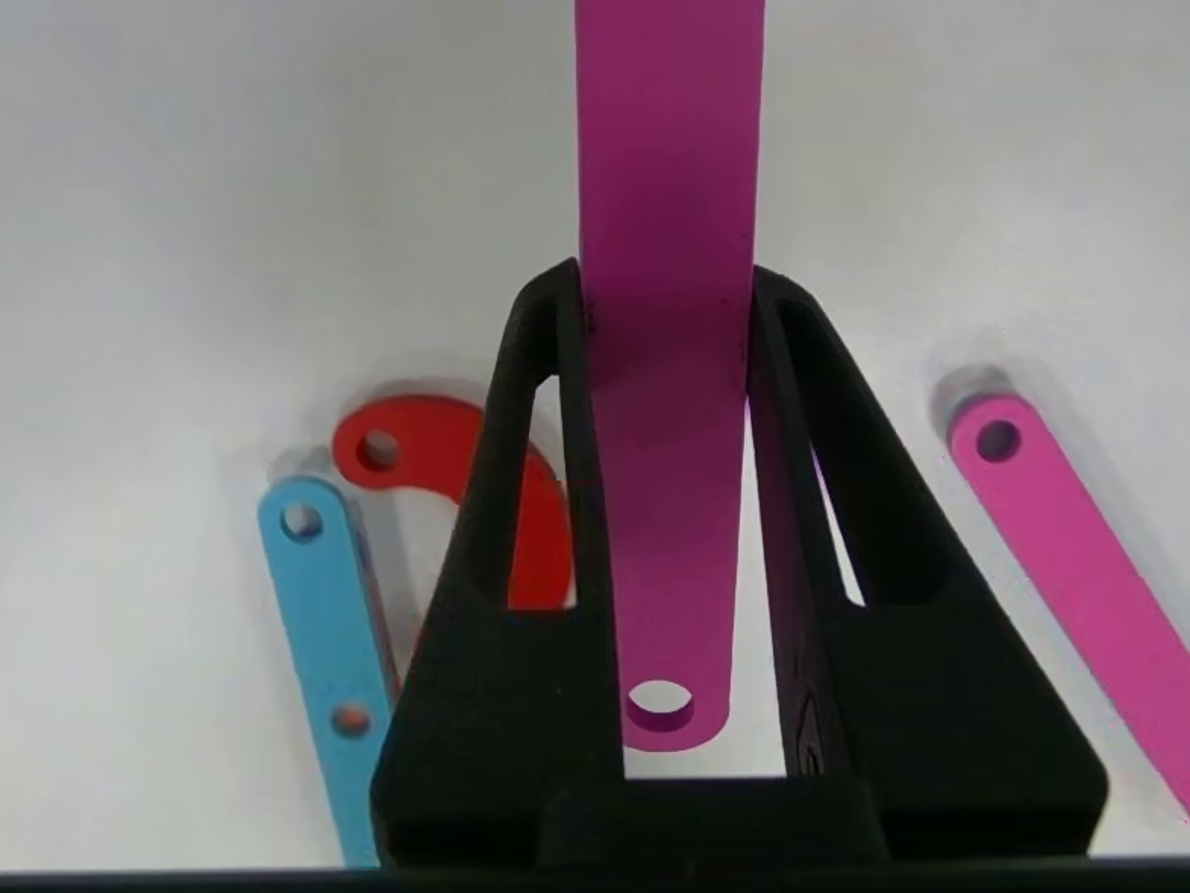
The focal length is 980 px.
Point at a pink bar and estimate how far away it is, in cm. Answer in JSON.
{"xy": [1052, 526], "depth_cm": 21.0}
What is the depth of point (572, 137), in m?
0.206
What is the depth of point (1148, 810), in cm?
23.6
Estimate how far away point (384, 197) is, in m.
0.211
